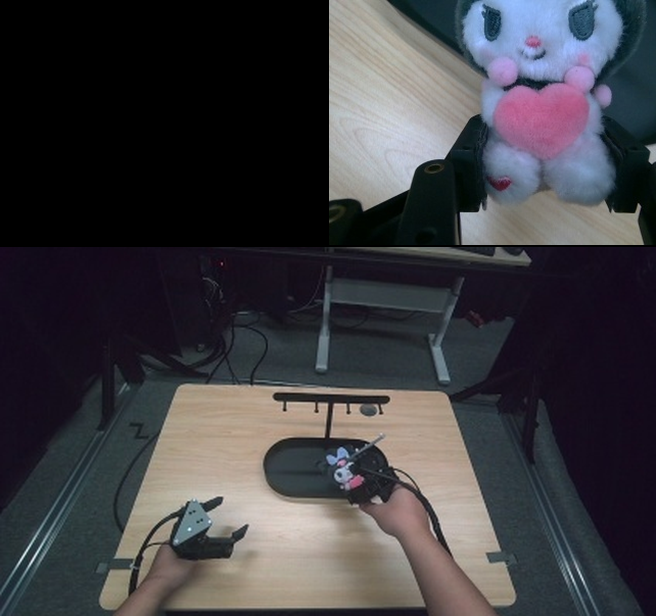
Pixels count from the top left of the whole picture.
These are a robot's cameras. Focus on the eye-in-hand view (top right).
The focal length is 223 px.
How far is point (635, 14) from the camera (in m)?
0.063
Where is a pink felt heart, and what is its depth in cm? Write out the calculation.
Pixel: (543, 109)
Opposite edges: (493, 124), (587, 119)
Apparent size = √((587 − 493)² + (124 − 119)²) = 94 px
Actual size ≈ 2.7 cm
Distance = focal length × actual size / apparent size = 223 × 2.7 / 94 = 6.4 cm
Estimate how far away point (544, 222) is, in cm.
17.0
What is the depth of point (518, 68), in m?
0.066
